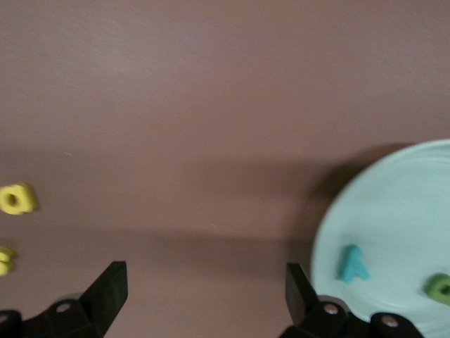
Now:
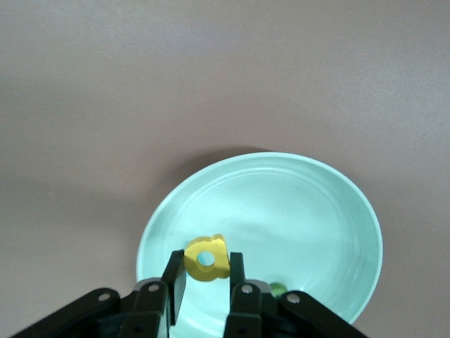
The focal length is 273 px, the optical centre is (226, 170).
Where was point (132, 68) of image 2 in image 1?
[273, 99]
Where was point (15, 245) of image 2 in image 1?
[185, 281]
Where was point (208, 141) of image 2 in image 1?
[350, 149]
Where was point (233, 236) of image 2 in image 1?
[387, 235]
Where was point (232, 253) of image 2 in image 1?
on the gripper
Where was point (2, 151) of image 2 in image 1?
[169, 197]
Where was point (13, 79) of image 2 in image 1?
[173, 133]
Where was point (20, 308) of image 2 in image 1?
out of view
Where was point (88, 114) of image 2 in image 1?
[238, 148]
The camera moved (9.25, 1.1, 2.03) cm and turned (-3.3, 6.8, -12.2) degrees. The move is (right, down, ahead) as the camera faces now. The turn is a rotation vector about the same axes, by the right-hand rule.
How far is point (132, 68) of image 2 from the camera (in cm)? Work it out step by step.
Match in image 1: (273, 99)
Lens distortion: small
Corrected for the turn = (273, 99) rotated by (3.3, -6.8, 12.2) degrees = (256, 92)
Disparity in x = 256 − 132 = 124 px
Pixels from centre = 256 − 226 = 30 px
Depth = (focal length × move right − pixels from centre × move ahead) / disparity = (273 × 9.25 − 30 × 2.03) / 124 = (2525.25 − 60.9) / 124 = 2464.35 / 124 = 19.9 cm
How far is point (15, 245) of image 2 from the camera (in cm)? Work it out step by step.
Match in image 1: (185, 281)
Lens distortion: small
Corrected for the turn = (185, 281) rotated by (3.3, -6.8, 12.2) degrees = (131, 252)
Disparity in x = 131 − 15 = 116 px
Pixels from centre = 131 − 226 = -95 px
Depth = (focal length × move right − pixels from centre × move ahead) / disparity = (273 × 9.25 − (-95) × 2.03) / 116 = (2525.25 − (-192.85)) / 116 = 2718.1 / 116 = 23.4 cm
